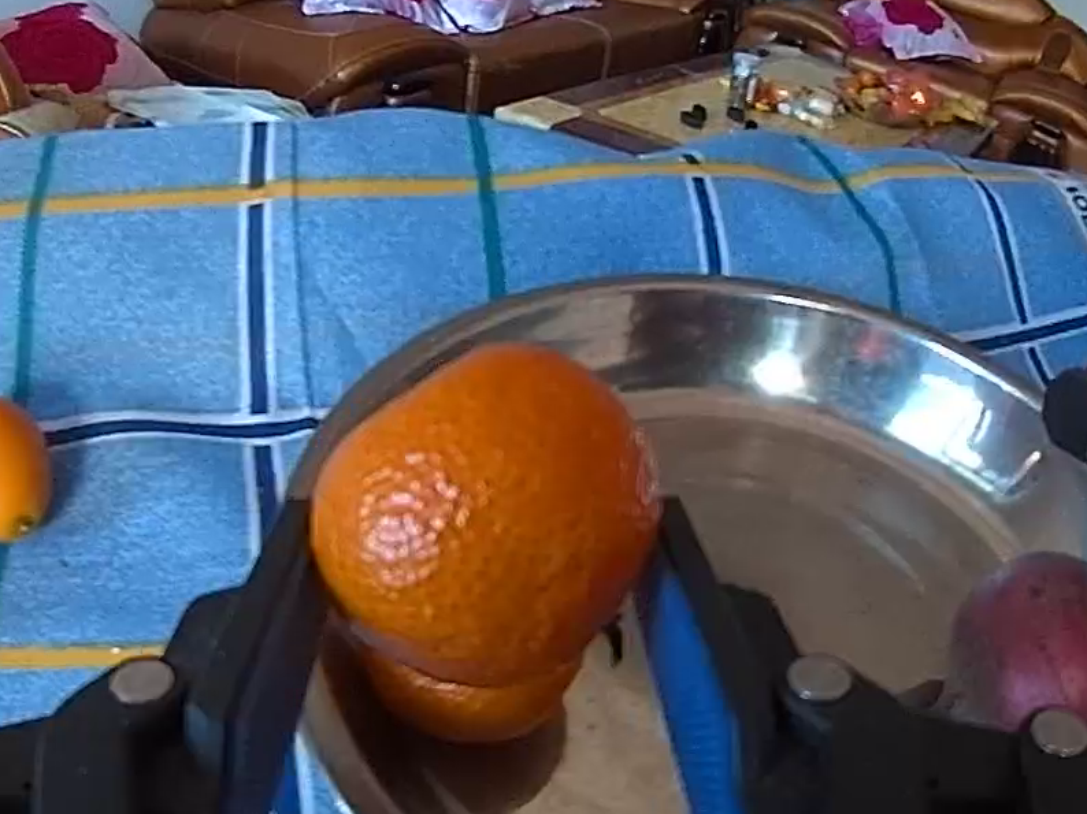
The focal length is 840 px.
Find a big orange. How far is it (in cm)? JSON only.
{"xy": [485, 520], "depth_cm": 9.1}
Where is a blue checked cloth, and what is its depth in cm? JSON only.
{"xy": [180, 297], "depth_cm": 25.6}
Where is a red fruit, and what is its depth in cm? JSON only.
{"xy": [1047, 631], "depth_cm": 13.4}
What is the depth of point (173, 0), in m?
2.272
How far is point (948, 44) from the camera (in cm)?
282.0
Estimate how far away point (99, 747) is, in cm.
6.2
